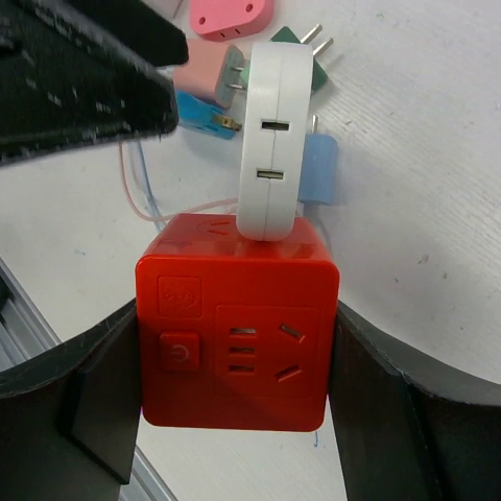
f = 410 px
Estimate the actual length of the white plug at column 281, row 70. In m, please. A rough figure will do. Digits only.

0.05

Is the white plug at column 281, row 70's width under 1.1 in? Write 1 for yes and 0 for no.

1

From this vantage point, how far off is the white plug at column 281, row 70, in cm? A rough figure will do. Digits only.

10

